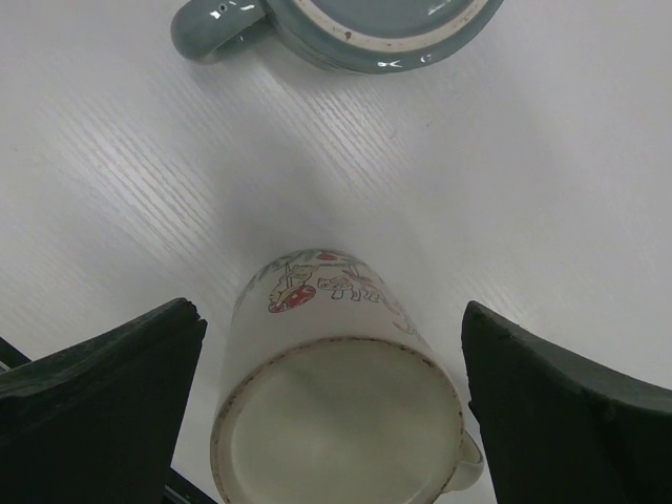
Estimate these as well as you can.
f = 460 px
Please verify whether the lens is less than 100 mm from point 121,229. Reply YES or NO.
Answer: NO
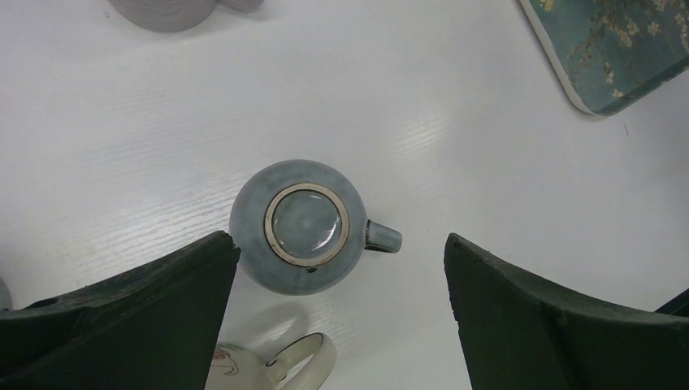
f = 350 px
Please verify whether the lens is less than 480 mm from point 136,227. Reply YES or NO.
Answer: YES
